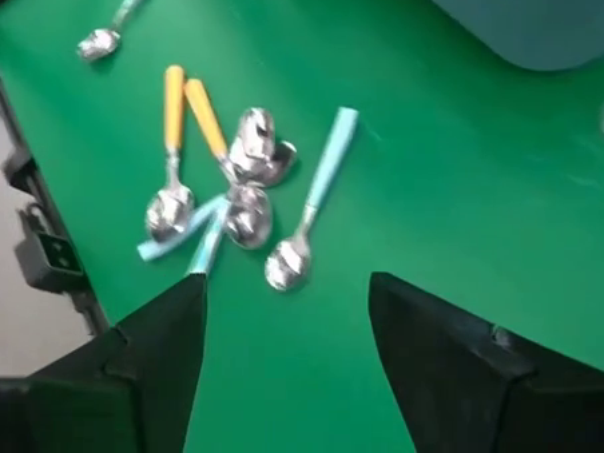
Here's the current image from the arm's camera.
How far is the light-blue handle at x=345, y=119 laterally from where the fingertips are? 7.0 cm to the right.
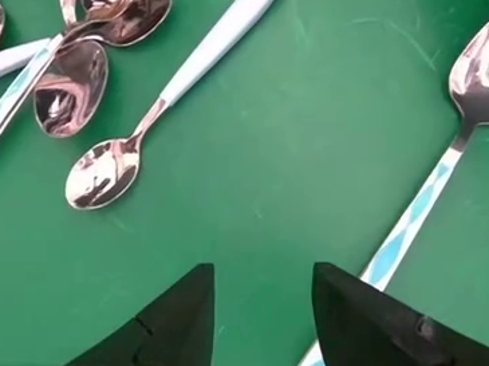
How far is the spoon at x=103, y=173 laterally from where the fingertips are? 6.8 cm to the left.
